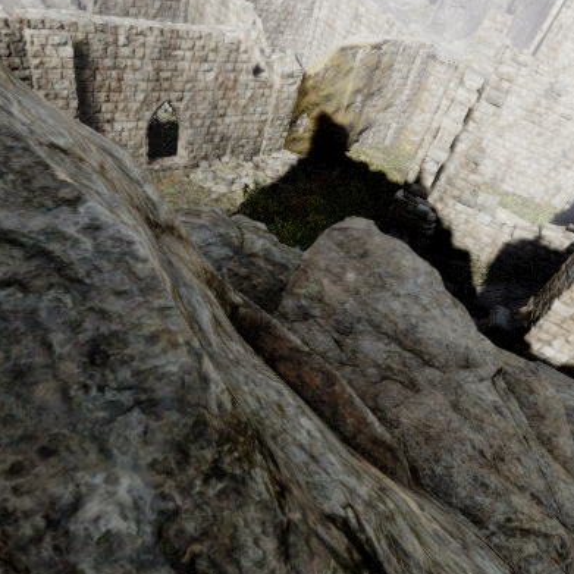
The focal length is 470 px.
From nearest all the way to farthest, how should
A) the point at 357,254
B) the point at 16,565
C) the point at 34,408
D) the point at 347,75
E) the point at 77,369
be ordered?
the point at 16,565 < the point at 34,408 < the point at 77,369 < the point at 357,254 < the point at 347,75

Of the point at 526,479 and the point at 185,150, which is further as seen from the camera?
the point at 185,150

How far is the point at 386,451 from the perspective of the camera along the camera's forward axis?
3.02 m

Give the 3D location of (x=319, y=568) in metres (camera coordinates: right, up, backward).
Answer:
(0.10, -0.79, -1.29)

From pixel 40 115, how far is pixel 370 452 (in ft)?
8.42

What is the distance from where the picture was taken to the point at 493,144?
27.6 meters

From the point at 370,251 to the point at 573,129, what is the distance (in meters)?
26.5

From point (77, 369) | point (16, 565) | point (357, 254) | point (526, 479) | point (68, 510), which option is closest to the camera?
point (16, 565)

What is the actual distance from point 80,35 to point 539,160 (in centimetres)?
2432

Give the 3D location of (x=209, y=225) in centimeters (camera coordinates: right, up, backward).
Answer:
(-118, 95, -754)

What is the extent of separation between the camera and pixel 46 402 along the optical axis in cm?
122

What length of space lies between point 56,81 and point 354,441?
18.3 metres

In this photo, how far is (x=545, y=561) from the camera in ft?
9.60

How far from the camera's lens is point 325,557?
4.35 ft

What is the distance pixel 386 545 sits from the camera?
1.60 m

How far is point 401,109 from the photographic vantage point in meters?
28.5

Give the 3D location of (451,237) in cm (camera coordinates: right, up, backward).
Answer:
(801, 238, -2215)

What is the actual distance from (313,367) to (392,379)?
1059 millimetres

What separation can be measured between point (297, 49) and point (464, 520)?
1410 inches

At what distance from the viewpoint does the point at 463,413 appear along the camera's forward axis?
3814 millimetres

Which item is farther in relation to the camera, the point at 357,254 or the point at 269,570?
the point at 357,254

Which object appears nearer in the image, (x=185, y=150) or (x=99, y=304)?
(x=99, y=304)

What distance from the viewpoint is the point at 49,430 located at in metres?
1.18
